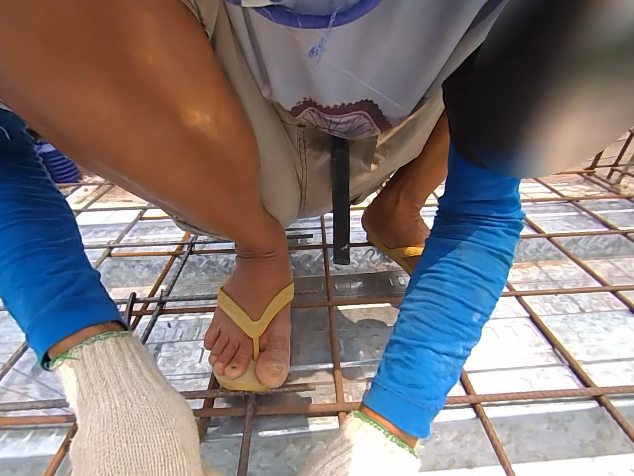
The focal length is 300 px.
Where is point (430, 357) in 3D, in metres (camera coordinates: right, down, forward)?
(0.088, 0.093, 0.232)

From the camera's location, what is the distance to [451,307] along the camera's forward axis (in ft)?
0.793

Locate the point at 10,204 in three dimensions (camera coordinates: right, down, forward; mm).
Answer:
(-229, -25, 223)

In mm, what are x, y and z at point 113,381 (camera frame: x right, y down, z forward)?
(-132, 93, 193)

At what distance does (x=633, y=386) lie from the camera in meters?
0.335

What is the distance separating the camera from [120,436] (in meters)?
0.179

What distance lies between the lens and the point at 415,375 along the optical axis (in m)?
0.227

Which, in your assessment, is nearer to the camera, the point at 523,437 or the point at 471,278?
the point at 471,278

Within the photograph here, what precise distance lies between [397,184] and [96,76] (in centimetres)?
41.7

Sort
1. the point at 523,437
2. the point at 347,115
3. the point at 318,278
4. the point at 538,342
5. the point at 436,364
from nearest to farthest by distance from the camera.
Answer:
1. the point at 436,364
2. the point at 347,115
3. the point at 523,437
4. the point at 538,342
5. the point at 318,278

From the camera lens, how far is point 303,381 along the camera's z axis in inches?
14.20

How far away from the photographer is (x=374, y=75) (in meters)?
0.226

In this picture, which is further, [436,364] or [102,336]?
[436,364]

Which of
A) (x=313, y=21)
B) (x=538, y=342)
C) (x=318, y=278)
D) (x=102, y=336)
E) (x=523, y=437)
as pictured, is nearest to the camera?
(x=313, y=21)

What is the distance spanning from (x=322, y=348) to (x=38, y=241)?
0.314m

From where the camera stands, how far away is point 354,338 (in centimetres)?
40.9

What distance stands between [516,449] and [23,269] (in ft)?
1.599

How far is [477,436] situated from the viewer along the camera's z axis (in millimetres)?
323

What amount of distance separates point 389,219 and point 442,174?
0.106 m

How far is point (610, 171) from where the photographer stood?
909 mm

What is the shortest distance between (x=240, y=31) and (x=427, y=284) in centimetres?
24.4

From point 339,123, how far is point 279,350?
243 mm

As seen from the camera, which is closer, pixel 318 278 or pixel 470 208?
pixel 470 208
